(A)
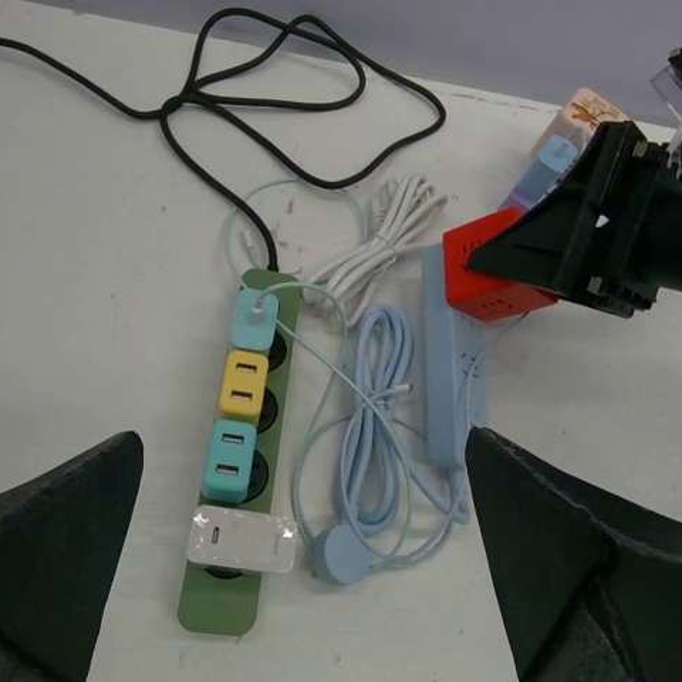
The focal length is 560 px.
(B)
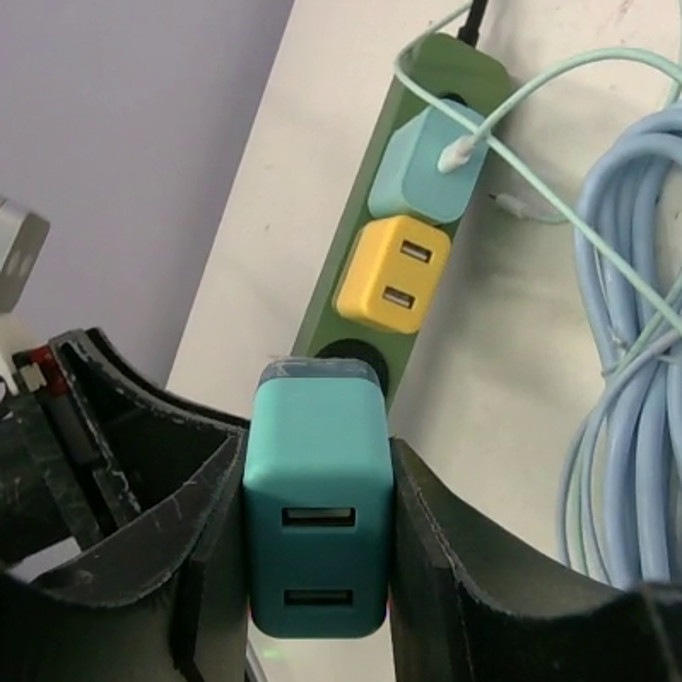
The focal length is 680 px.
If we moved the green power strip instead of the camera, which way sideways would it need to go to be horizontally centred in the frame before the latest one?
Right.
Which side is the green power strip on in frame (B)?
Right.
